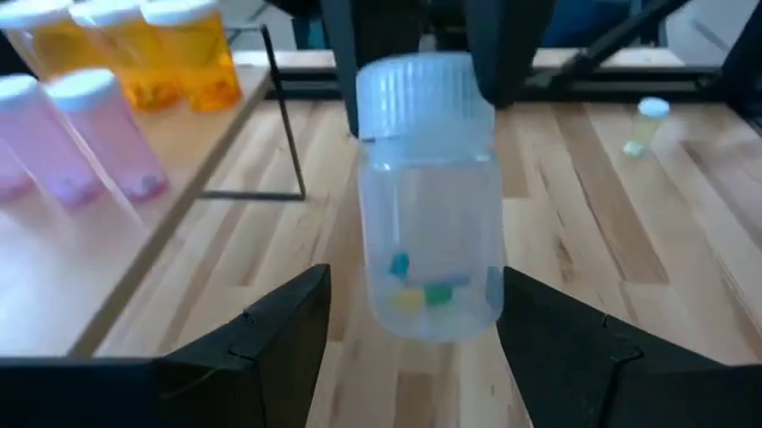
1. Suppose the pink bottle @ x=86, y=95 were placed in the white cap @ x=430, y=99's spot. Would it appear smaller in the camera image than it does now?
No.
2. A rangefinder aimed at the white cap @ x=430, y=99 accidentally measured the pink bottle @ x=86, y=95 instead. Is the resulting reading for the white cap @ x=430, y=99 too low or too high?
Too high.
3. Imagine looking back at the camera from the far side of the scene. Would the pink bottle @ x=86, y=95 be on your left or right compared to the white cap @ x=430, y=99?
Right.
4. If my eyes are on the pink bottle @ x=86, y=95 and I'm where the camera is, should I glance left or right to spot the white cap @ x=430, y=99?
Right.
